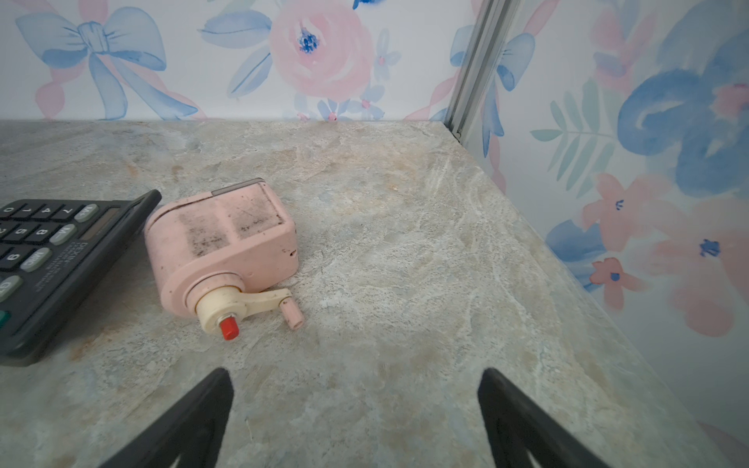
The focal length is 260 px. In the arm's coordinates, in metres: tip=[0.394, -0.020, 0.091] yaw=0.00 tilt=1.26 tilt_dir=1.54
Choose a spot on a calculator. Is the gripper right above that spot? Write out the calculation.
Calculator: pixel (63, 239)
Where the gripper would land: (346, 436)
Offset right in the image ≈ -0.210 m
Offset up in the image ≈ 0.096 m
Image right, in the arm's axes = (cos(yaw), sin(yaw)) = (cos(0.00), sin(0.00)) = (1.000, 0.000)
Image up, in the arm's axes = (-sin(yaw), cos(yaw)) = (0.000, 1.000)
Move = offset right * image right + offset up * image up = -0.210 * (1.000, 0.000) + 0.096 * (0.000, 1.000) = (-0.210, 0.096) m
Goal = tip + move = (0.394, -0.020) + (-0.210, 0.096) = (0.184, 0.076) m
Distance to move = sqrt((-0.210)^2 + 0.096^2) = 0.231 m
Lined up (within 0.02 m)? 0.231 >= 0.02, so no
